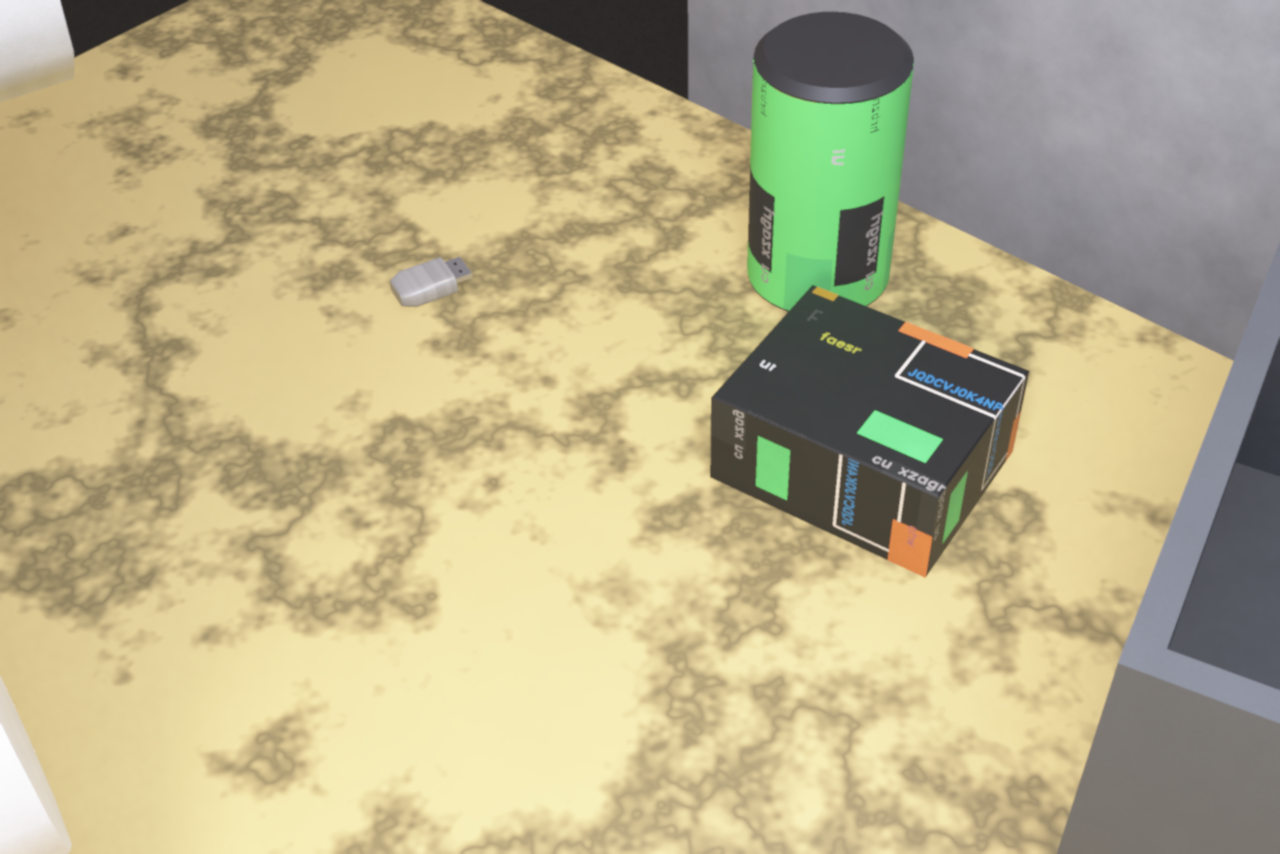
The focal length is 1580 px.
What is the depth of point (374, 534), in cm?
63.1
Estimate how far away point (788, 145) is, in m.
0.650
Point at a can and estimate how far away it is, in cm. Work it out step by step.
Position in the image: (826, 156)
Edges: (750, 159), (902, 164)
Span in pixels = sqrt((902 - 750)^2 + (164 - 159)^2) = 152 px
Physical span ≈ 6.4 cm
Distance from the camera = focal length * physical span / span in pixels = 1580 * 6.4 / 152 = 66.5 cm
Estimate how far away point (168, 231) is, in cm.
77.2
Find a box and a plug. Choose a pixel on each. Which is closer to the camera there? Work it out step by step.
Box: at (866, 427), depth ≈ 59.9 cm
Plug: at (429, 281), depth ≈ 72.4 cm
Comparison: 59.9 < 72.4
Answer: box
